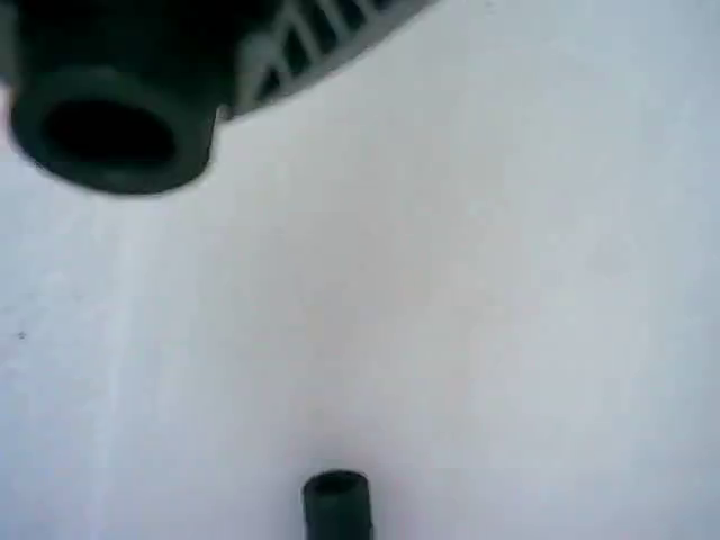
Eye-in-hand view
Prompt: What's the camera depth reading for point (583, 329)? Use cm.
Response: about 27.1 centimeters

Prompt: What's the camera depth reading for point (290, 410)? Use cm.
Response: about 29.1 centimeters

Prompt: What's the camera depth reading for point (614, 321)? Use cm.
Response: about 26.9 centimeters

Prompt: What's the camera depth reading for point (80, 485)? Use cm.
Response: about 30.5 centimeters

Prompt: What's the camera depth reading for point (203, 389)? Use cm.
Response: about 30.3 centimeters

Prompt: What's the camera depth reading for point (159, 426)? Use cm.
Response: about 30.4 centimeters

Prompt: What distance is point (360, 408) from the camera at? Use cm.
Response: about 28.4 centimeters

